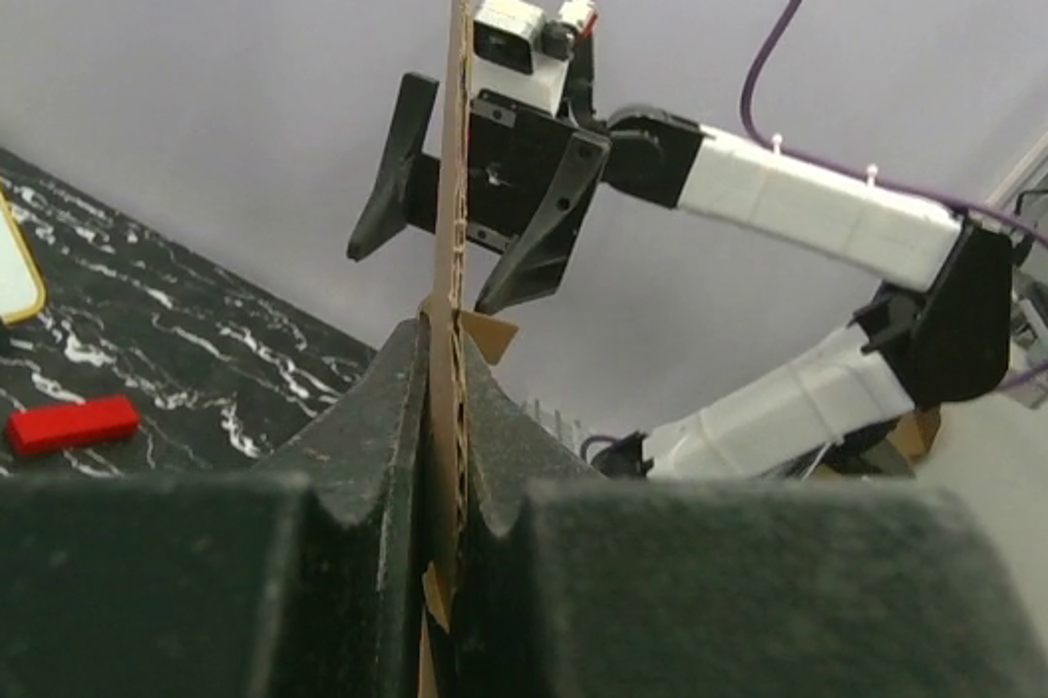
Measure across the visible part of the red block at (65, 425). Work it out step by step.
Physical size ≈ 8.8 cm
Opposite edges: (7, 437), (136, 412)
Size in pixels = √((136 - 7)² + (437 - 412)²) = 131 px
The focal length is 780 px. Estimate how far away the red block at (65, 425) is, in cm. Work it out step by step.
Distance from the camera = focal length · physical size / size in pixels = 780 · 8.8 / 131 = 52.4 cm
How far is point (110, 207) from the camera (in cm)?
88.3
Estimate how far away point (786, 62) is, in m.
0.77
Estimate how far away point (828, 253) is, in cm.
53.5
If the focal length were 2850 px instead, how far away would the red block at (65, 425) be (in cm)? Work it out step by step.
Distance from the camera = focal length · physical size / size in pixels = 2850 · 8.8 / 131 = 191.5 cm
